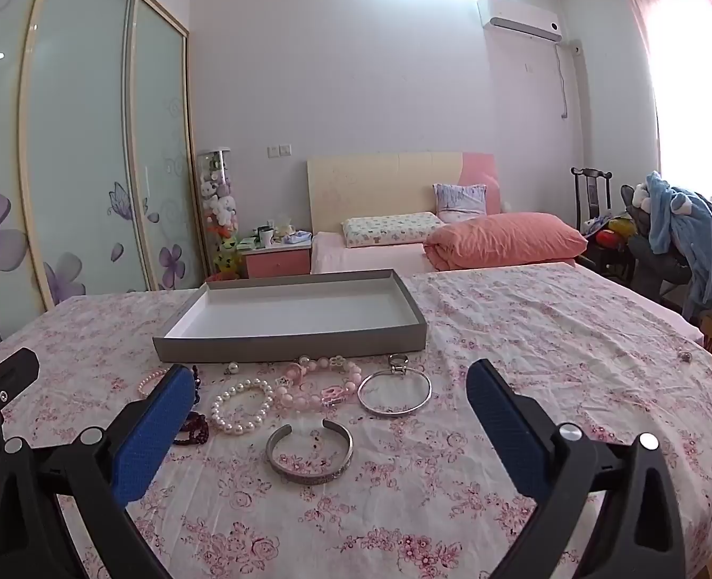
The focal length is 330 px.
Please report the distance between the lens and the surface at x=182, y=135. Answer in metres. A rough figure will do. 1.95 metres
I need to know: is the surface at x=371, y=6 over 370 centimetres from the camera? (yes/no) no
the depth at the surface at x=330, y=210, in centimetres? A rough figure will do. 230 centimetres
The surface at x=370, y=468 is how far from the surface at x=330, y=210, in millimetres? 2207 millimetres
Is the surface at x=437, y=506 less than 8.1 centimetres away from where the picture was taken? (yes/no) no
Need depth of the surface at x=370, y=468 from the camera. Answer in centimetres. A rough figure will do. 22 centimetres
